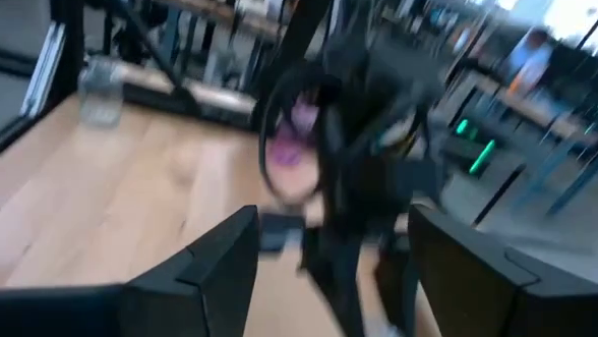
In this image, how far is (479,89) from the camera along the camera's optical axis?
3.464 metres

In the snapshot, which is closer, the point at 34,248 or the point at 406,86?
the point at 406,86

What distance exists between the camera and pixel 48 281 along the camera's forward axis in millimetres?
303

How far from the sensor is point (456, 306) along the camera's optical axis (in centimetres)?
7.9

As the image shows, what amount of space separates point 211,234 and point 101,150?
0.480 metres

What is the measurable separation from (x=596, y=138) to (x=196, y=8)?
314.2 centimetres

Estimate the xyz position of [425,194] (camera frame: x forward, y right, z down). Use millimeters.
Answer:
(227, 87, 18)

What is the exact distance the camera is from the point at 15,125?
456mm

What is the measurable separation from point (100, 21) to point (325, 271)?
259.5 cm

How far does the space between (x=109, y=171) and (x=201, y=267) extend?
0.452m

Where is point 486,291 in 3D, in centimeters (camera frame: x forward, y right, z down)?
(6.8, 3.9, 2.5)

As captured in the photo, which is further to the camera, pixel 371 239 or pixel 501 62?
pixel 501 62

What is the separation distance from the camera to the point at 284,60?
0.587m

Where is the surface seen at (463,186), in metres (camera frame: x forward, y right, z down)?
(3.057, 1.517, 0.168)

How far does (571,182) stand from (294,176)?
3.516 metres

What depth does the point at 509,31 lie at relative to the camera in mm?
3354

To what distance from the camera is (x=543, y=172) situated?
300.9 centimetres

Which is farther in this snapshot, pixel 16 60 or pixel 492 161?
pixel 492 161

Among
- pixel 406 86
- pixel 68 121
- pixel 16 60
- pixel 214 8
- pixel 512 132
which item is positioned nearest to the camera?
pixel 406 86

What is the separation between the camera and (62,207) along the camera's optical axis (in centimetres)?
37.4

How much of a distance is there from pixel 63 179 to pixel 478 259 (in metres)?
0.473

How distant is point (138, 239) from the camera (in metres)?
0.375

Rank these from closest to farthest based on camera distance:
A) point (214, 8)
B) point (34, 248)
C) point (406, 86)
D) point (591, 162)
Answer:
point (406, 86) → point (34, 248) → point (214, 8) → point (591, 162)
